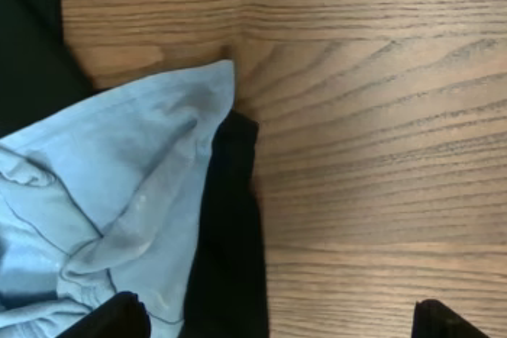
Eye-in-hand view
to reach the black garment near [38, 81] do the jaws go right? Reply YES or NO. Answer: NO.
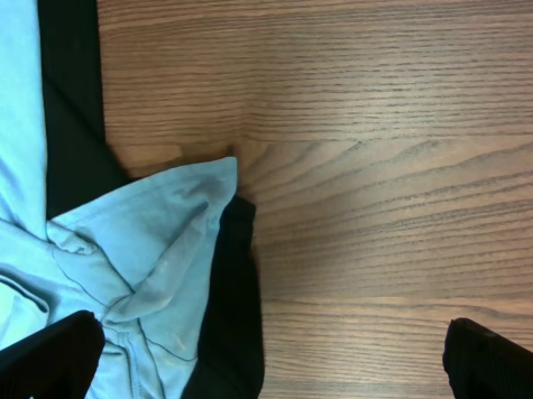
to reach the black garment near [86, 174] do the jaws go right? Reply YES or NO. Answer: NO.
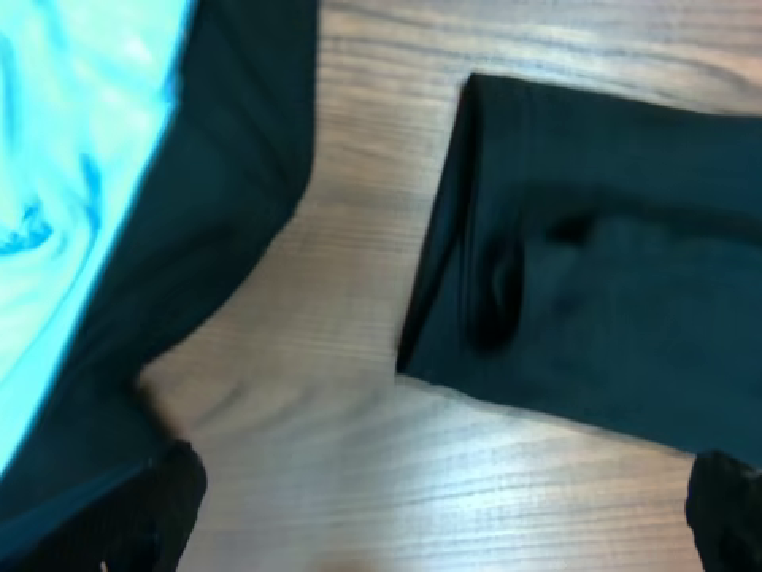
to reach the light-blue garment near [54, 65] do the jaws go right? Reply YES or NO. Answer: NO.
